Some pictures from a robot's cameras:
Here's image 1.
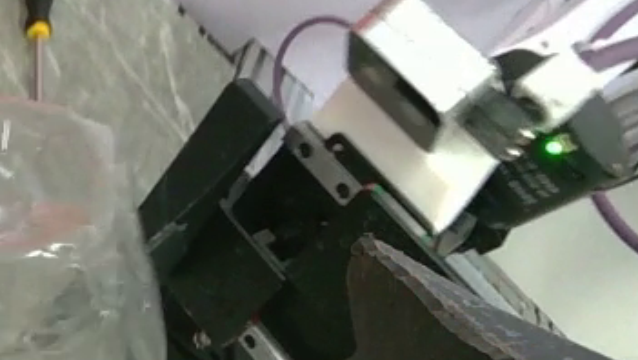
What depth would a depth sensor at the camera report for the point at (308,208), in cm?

29.8 centimetres

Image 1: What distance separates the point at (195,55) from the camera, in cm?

73.4 centimetres

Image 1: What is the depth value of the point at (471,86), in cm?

24.2 centimetres

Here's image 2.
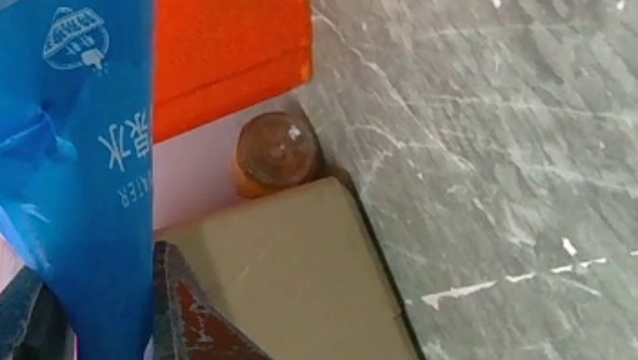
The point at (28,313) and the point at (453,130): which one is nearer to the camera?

the point at (28,313)

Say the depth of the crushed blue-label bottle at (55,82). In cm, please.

10.5 centimetres

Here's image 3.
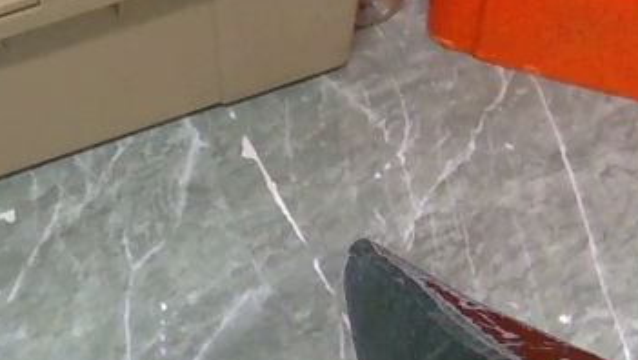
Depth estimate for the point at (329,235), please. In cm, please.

52.7 centimetres

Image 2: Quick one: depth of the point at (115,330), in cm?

11.4 centimetres

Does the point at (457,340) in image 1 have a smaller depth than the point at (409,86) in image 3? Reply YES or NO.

YES

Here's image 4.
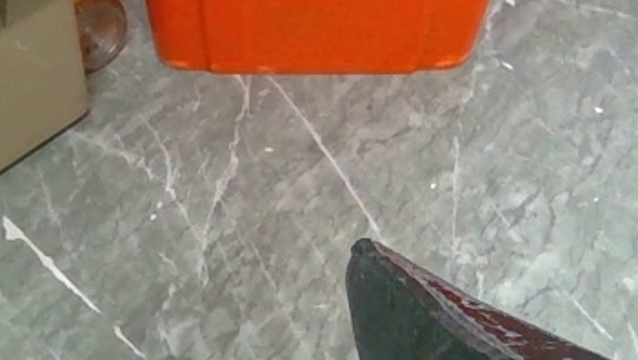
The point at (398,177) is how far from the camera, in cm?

52.9 centimetres

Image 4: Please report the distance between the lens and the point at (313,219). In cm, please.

50.3 centimetres

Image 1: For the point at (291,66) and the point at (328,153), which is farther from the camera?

the point at (291,66)

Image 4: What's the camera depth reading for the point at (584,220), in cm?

51.5 centimetres

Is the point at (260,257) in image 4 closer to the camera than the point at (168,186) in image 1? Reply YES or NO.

NO

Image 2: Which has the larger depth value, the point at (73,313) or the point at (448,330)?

the point at (448,330)

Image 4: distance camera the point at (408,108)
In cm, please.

56.9 centimetres

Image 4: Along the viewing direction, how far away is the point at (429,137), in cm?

55.3 centimetres

